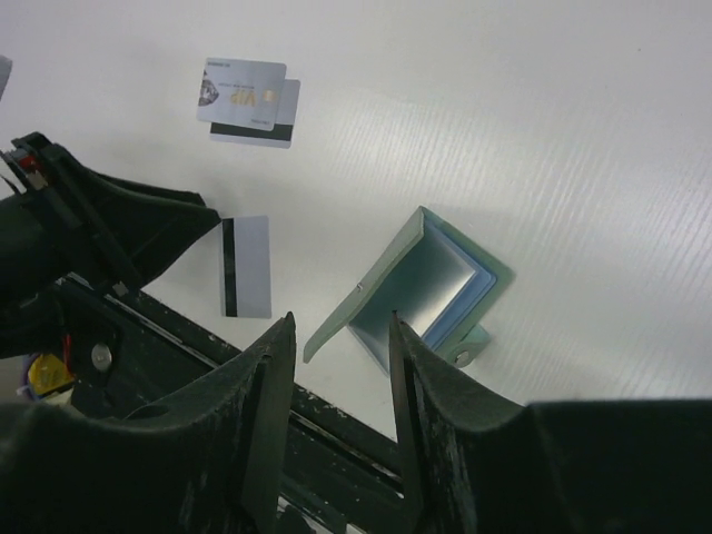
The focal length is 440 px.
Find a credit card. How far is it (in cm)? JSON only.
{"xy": [240, 91], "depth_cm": 36.1}
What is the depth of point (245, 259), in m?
0.365
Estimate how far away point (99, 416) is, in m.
0.449
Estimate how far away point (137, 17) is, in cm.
41.0
